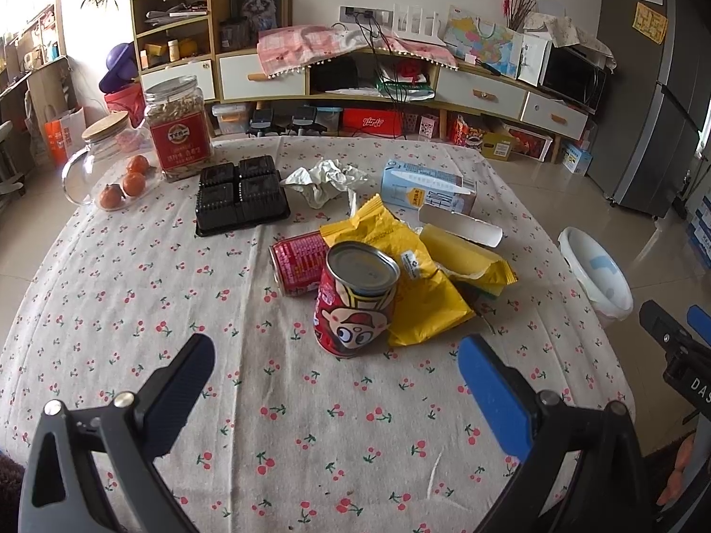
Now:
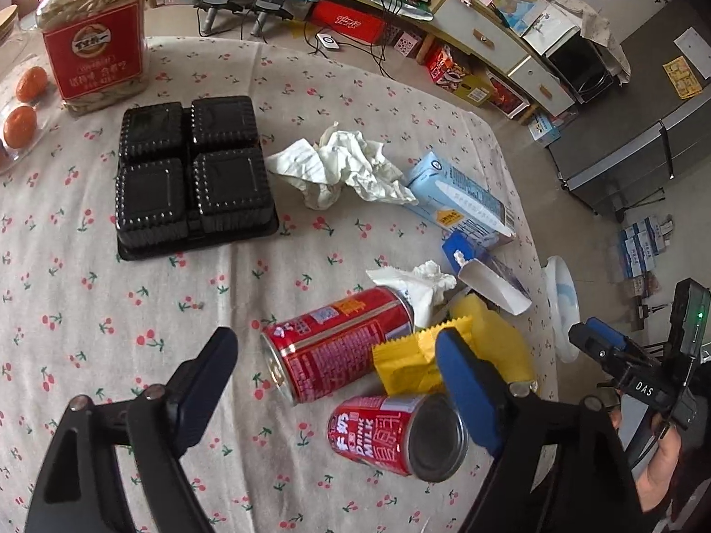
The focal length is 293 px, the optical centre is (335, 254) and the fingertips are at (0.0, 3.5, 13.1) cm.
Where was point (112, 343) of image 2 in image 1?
[181, 273]
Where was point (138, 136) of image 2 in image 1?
[209, 178]
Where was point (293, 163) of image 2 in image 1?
[293, 177]
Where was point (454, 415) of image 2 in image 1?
[379, 256]
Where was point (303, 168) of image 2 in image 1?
[298, 178]
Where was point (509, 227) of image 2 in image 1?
[467, 188]
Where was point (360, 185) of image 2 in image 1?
[332, 179]
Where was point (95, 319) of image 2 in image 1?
[174, 263]
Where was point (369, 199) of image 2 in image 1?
[343, 189]
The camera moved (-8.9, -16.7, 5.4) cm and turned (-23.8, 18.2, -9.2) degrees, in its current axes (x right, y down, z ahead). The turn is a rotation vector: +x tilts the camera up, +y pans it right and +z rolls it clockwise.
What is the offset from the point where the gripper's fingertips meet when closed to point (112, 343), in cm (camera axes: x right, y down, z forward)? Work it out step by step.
In image 1: (181, 273)
Lens distortion: too large to triangulate
Depth by eye ~ 13.7 cm
Right of the camera ~ -13.9 cm
Down from the camera ~ 5.6 cm
From the fingertips = (right, down, depth) - fingertips = (-13.9, 5.6, 13.7) - (0.0, 3.5, 13.1) = (-13.9, 2.1, 0.6) cm
Between the fingers? no
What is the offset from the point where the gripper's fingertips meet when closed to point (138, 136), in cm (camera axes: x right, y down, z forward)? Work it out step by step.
In image 1: (209, 178)
Lens distortion: significant, but it mostly cancels in the depth
With the camera's turn undone = (209, 178) rotated by (23.8, -18.2, 9.2) degrees = (47, -70)
Disparity in y = -70 - 136 = -206 px
Pixels from centre = -70 - 254 = -324 px
Depth = (focal length * move down - pixels from centre * move ahead) / disparity = (293 * (-16.7) - (-324) * 5.4) / (-206) = (-4893.1 - (-1749.6)) / (-206) = -3143.5 / (-206) = 15.3 cm
Right of the camera ~ -13.3 cm
Down from the camera ~ -8.0 cm
From the fingertips = (right, down, depth) - fingertips = (-13.3, -8.0, 15.3) - (0.0, 3.5, 13.1) = (-13.3, -11.5, 2.2) cm
Between the fingers? no
